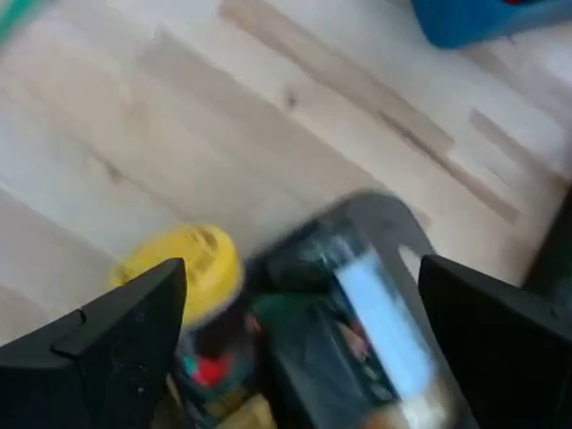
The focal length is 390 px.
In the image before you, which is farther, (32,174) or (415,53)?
(415,53)

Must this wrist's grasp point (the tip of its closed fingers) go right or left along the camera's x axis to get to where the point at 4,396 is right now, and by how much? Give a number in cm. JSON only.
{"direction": "left", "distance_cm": 4.0}

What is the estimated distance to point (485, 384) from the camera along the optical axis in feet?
0.269

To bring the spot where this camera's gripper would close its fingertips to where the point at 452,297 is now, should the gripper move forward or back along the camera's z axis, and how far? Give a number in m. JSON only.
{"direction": "back", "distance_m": 0.017}

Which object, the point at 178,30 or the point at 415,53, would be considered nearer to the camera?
the point at 178,30

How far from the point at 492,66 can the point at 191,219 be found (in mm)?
243

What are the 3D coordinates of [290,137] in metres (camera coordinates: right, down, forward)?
(0.003, -0.050, 0.253)

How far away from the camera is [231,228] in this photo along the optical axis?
0.242 m

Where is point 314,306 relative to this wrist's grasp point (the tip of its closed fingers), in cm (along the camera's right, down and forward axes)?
(0.6, 2.7, 8.1)

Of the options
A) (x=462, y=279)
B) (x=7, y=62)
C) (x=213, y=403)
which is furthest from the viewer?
(x=7, y=62)

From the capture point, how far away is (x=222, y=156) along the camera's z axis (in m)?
0.243

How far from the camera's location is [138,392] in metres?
0.077

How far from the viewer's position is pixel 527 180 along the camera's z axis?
28.8 cm

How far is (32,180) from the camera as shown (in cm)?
22.0

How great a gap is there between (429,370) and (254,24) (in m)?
0.229

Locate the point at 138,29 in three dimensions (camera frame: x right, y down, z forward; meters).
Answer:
(-0.091, -0.115, 0.236)

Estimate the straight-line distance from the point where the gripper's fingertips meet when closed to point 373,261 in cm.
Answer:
9.8

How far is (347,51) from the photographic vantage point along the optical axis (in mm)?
264

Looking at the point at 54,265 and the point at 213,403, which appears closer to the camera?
the point at 213,403

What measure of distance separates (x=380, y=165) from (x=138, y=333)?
0.218m

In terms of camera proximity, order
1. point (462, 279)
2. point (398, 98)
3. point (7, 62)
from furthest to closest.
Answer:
point (398, 98) → point (7, 62) → point (462, 279)

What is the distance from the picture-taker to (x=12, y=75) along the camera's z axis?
0.221 meters

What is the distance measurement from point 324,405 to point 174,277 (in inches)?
4.91

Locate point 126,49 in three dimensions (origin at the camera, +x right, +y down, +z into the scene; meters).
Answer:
(-0.098, -0.101, 0.234)

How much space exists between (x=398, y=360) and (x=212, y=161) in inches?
6.05

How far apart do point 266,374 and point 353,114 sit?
171mm

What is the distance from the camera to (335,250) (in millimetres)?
197
